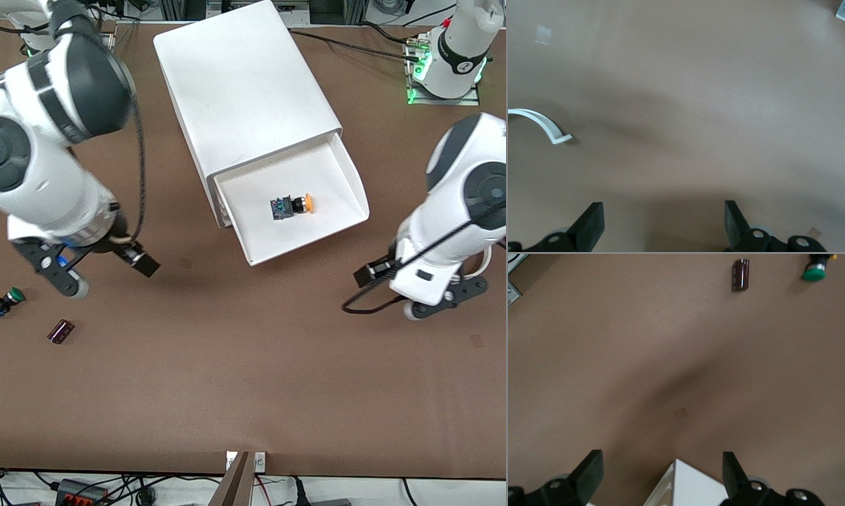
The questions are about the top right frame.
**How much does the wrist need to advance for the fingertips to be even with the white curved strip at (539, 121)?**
212 mm.

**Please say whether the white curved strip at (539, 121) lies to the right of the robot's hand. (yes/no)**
No.

